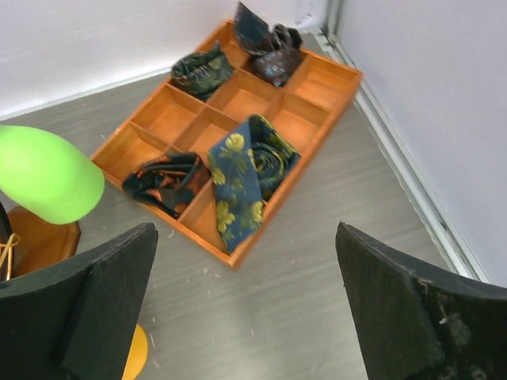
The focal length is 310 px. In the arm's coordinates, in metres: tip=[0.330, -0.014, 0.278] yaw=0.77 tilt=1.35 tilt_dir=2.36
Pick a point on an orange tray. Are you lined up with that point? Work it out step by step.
Orange tray: at (171, 120)
Spot straight below the gripper: (267, 306)
Gap right in the picture ≈ -0.148 m
Gap up in the picture ≈ 0.288 m
Picture right, in the arm's axes = (cos(yaw), sin(yaw)) = (cos(0.77), sin(0.77)) = (0.718, 0.696)
Picture up, in the arm's axes = (-sin(yaw), cos(yaw)) = (-0.696, 0.718)
Move = gap right × picture right + gap up × picture up = -0.148 × (0.718, 0.696) + 0.288 × (-0.696, 0.718) = (-0.307, 0.104) m
New position = tip + move = (0.330, -0.014) + (-0.307, 0.104) = (0.023, 0.090) m
Distance to move = √((-0.307)² + 0.104²) = 0.324 m
Lined up (within 0.02 m)? 0.324 ≥ 0.02, so no
